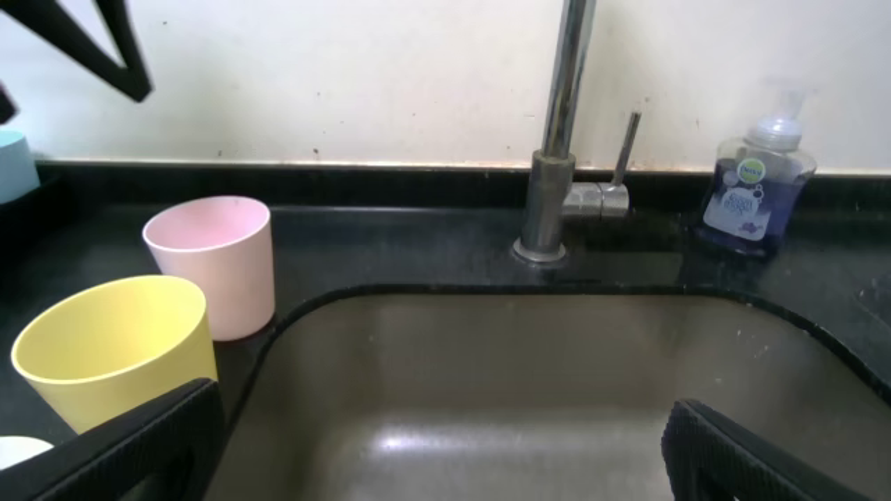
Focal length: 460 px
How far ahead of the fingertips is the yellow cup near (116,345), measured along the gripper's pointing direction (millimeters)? 111 mm
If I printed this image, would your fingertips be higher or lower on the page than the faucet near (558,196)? lower
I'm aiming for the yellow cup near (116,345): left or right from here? left
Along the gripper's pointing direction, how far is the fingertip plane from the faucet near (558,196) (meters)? 0.305 m
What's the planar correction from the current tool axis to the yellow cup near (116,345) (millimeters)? left: 175 mm / down: 81 mm
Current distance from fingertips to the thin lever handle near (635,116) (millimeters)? 358 mm
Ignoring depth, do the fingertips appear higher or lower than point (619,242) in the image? lower
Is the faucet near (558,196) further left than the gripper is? no
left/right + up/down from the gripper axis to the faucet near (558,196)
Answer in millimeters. right: 95 mm / down: 71 mm
